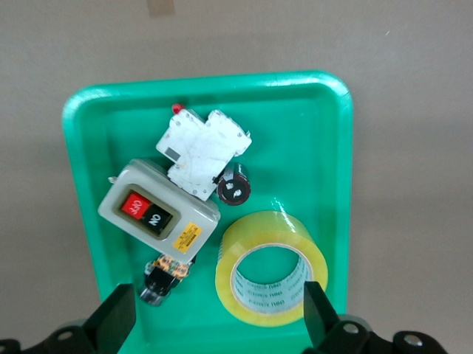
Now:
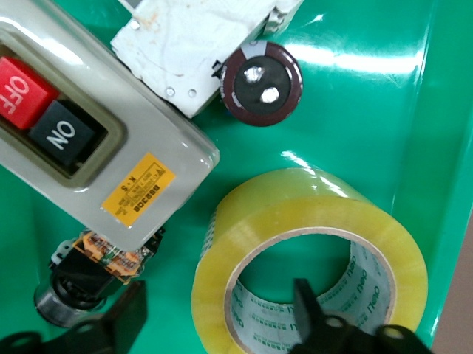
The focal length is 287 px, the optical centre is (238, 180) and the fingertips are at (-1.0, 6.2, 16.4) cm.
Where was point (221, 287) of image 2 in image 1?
[228, 275]
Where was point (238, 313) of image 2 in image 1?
[240, 289]
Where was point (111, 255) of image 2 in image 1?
[173, 267]
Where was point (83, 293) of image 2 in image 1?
[161, 287]
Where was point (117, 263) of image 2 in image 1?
[177, 271]
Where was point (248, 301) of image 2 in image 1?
[246, 284]
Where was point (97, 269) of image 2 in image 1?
[167, 275]
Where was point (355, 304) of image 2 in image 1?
[299, 281]
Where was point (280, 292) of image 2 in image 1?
[263, 278]
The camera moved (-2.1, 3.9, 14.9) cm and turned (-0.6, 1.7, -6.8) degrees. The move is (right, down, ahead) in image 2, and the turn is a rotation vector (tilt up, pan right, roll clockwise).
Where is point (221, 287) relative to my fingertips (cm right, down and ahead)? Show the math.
In image 1: (228, 275)
Lens distortion: small
With the camera's turn undone = (228, 275) rotated by (0.6, -1.7, 6.8) degrees = (209, 270)
Parallax in y = 270 - 287 = -17 px
Pixels from centre = 270 - 180 = 90 px
Depth = (focal length × move down - pixels from centre × move ahead) / parallax = (287 × 3.9 - 90 × 14.9) / (-17) = (1119.3 - 1341) / (-17) = -221.7 / (-17) = 13.0 cm
Right of the camera = (x - centre x) × depth / focal length = (221 - 238) × 13.0 / 287 = -0.8 cm
Down from the camera = (y - centre y) × depth / focal length = (287 - 180) × 13.0 / 287 = 4.8 cm
Offset = (right, down, depth) - fingertips = (-0.8, 4.8, 13.0) - (-1.0, 6.2, 16.4) = (0.2, -1.4, -3.4) cm
If I closed now, would that point be between the fingertips? maybe
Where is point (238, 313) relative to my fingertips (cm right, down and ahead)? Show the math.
In image 1: (240, 289)
Lens distortion: small
With the camera's turn undone = (240, 289) rotated by (0.6, -1.7, 6.8) degrees = (219, 285)
Parallax in y = 285 - 313 = -28 px
Pixels from centre = 285 - 180 = 105 px
Depth = (focal length × move down - pixels from centre × move ahead) / parallax = (287 × 3.9 - 105 × 14.9) / (-28) = (1119.3 - 1564.5) / (-28) = -445.2 / (-28) = 15.9 cm
Right of the camera = (x - centre x) × depth / focal length = (238 - 238) × 15.9 / 287 = 0.0 cm
Down from the camera = (y - centre y) × depth / focal length = (313 - 180) × 15.9 / 287 = 7.4 cm
Offset = (right, down, depth) - fingertips = (0.0, 7.4, 15.9) - (-1.0, 6.2, 16.4) = (1.0, 1.2, -0.5) cm
If I closed now, would that point be between the fingertips? maybe
